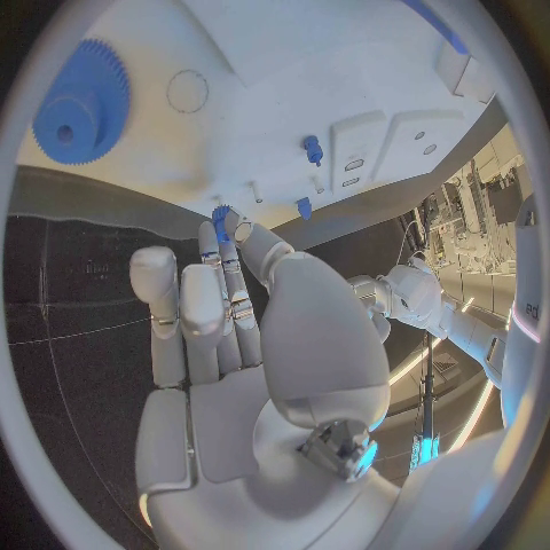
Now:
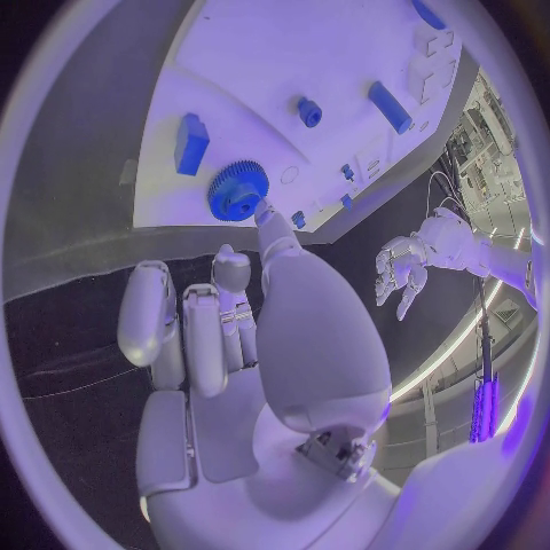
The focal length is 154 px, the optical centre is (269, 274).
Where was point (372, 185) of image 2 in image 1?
[343, 202]
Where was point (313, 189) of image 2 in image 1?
[248, 157]
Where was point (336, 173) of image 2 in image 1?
[294, 145]
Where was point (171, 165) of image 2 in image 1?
out of view
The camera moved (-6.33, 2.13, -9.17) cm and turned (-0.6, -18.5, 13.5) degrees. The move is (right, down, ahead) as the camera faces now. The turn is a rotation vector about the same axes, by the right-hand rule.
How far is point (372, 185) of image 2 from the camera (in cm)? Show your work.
Match in image 1: (343, 202)
Lens distortion: too large to triangulate
Depth ≈ 30.2 cm
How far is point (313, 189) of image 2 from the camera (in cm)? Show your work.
Match in image 1: (248, 157)
Lens distortion: too large to triangulate
Depth ≈ 21.1 cm
